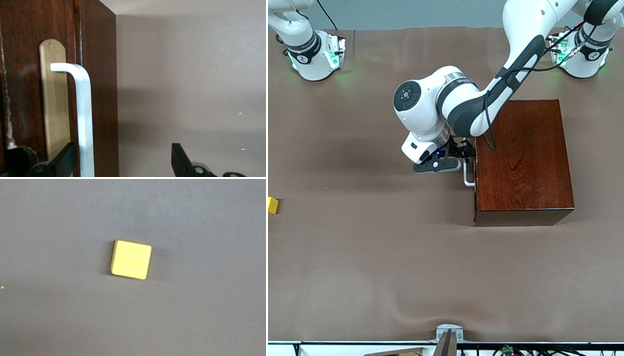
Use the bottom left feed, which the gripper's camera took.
Does the width of the block near <131, 260> exceed 10 cm? Yes or no?

no

Camera distance of the block near <131, 260>?

approximately 59.5 cm

